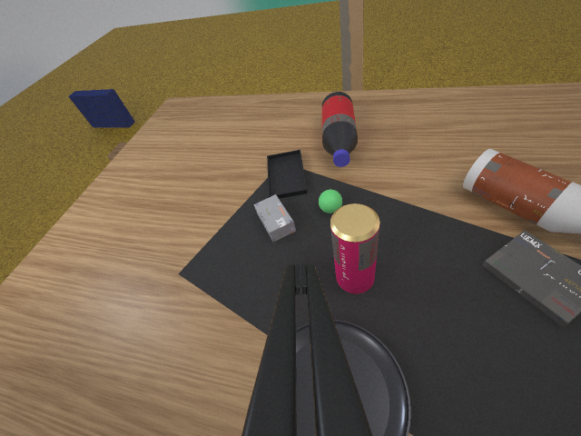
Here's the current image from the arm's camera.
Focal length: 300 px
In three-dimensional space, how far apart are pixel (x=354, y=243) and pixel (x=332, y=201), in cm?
17.4 centimeters.
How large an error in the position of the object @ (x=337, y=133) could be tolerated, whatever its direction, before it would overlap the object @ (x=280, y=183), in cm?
4.8 centimeters.
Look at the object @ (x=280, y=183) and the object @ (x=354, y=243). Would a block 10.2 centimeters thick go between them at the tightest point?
Yes.
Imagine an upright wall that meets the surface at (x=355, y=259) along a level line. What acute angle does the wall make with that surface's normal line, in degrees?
90°.
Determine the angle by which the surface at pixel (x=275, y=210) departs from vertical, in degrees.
90°.
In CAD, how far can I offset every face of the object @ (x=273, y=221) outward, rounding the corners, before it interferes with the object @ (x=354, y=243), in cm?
9.9 centimeters.
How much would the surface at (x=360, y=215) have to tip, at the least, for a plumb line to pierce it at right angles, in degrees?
0°.
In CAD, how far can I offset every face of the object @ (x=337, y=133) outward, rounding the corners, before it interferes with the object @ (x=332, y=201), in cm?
6.6 centimeters.
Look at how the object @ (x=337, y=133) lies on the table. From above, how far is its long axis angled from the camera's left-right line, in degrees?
87°.
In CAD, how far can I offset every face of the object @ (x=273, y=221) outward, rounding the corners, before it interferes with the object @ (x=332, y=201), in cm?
5.3 centimeters.
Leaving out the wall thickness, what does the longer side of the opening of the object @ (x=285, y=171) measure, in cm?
11.4 centimeters.
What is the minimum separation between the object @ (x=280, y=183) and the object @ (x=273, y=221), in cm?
1.5 centimeters.
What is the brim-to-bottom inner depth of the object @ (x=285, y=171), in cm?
0.8 centimeters.
